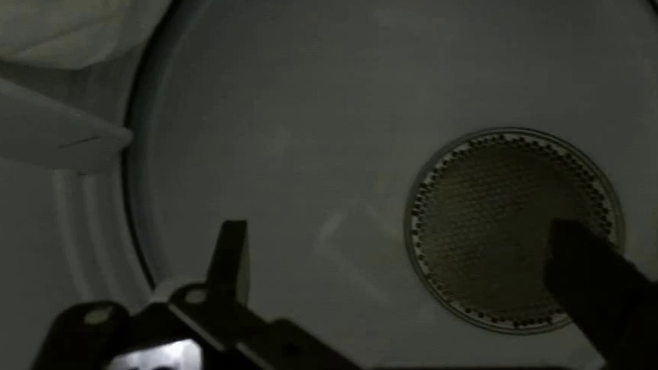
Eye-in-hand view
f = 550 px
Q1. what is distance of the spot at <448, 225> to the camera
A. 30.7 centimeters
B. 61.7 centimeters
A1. B

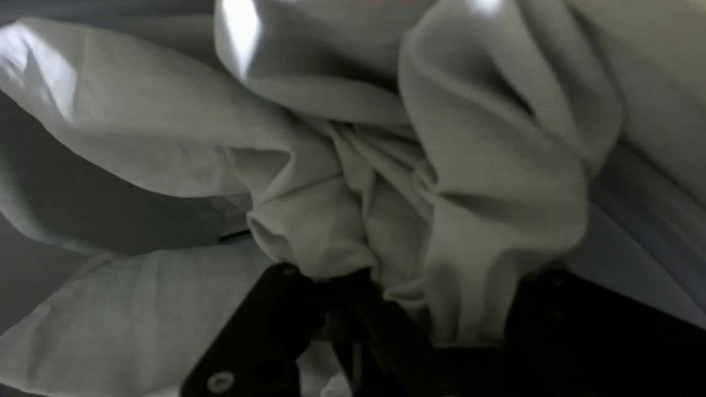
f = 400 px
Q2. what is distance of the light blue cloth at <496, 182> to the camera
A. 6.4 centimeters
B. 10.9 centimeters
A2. B

